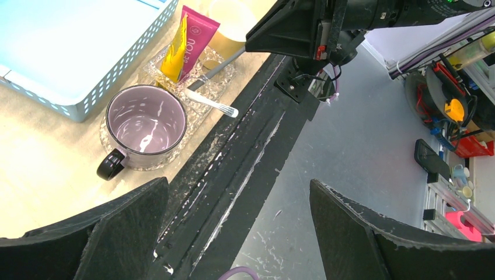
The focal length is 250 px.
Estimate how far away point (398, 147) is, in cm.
65.7
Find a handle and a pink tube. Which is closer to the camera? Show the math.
Handle: pixel (110, 167), depth ≈ 27.0 cm
Pink tube: pixel (201, 25), depth ≈ 30.2 cm
Compare the depths: 27.0 < 30.2
Answer: handle
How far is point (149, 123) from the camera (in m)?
0.361
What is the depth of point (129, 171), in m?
0.349
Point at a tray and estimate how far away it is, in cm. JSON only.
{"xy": [68, 38], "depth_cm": 36.3}
